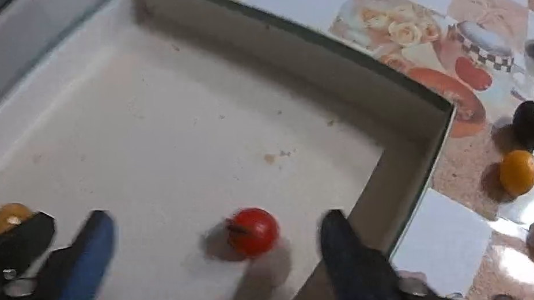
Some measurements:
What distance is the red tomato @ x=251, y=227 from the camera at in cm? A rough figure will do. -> About 13 cm.
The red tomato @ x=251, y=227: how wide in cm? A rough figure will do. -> About 2 cm.
